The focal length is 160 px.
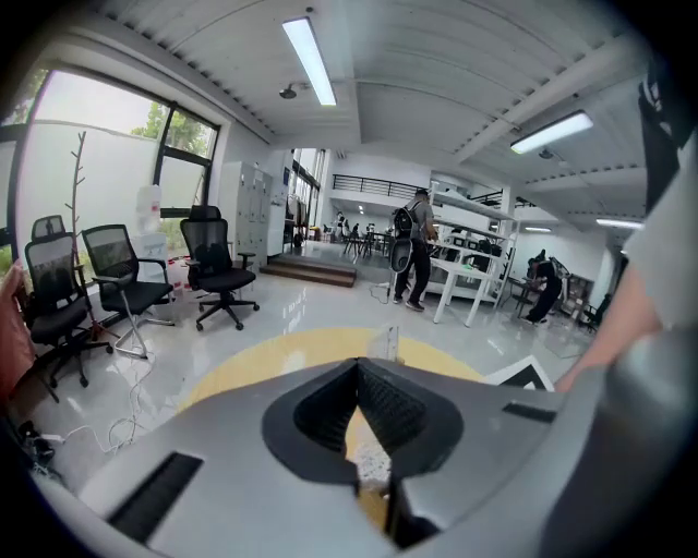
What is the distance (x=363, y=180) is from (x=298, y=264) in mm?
2899

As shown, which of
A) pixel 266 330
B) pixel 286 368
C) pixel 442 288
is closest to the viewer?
pixel 286 368

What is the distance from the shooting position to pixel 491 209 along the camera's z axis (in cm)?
228.7

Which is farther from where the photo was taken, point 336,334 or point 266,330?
point 266,330

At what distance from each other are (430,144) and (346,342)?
12.134 ft

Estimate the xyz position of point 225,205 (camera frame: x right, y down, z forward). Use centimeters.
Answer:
(-190.6, -110.2, 200.8)

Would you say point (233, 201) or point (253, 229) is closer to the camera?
point (233, 201)

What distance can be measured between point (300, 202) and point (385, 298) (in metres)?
3.635

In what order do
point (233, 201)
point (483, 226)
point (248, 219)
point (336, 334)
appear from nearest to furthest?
point (336, 334), point (233, 201), point (248, 219), point (483, 226)

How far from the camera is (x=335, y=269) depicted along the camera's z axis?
3.099 metres

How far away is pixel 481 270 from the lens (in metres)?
3.127

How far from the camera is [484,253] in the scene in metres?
2.546

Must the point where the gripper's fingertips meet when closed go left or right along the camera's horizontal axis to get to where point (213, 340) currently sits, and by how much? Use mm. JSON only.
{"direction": "left", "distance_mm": 1194}

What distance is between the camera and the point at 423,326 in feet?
6.156

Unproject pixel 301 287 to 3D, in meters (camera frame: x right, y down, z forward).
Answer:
(-0.797, 0.144, 2.553)

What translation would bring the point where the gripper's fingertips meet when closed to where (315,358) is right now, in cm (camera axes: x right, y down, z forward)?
(-8.3, 11.4, 20.9)

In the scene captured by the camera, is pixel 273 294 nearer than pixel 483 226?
Yes

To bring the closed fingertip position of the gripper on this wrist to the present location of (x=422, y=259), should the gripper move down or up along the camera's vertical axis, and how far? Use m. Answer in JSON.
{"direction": "up", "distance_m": 0.297}

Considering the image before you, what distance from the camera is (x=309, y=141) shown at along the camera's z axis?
268.8 cm

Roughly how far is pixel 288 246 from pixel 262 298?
2.769 metres

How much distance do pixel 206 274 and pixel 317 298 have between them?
140.1 centimetres

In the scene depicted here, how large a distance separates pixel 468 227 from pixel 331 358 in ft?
10.202

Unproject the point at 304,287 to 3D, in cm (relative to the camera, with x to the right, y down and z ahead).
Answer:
(-74.8, 14.4, 257.2)

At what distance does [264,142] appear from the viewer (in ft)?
8.500

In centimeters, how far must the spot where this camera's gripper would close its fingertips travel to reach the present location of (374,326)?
174.6

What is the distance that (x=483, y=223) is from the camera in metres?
4.040

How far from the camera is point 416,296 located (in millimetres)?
2249
